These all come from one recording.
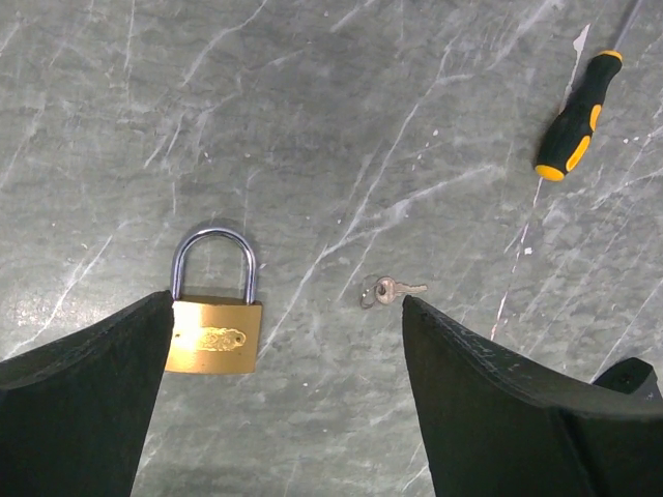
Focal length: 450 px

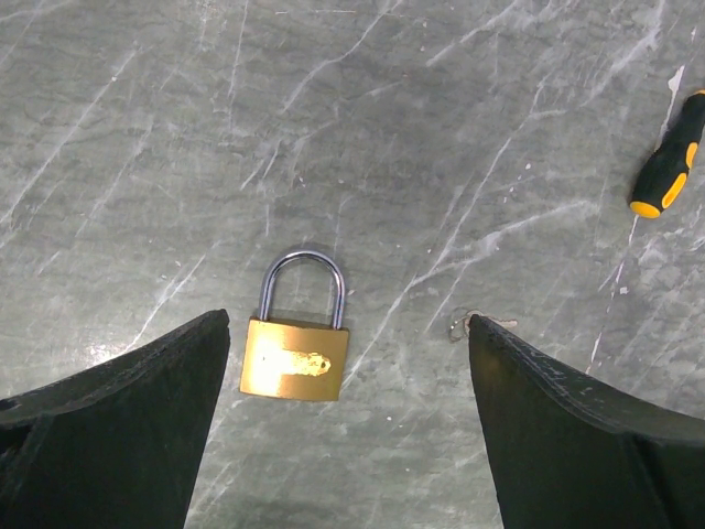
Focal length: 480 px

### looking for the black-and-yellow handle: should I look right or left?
right

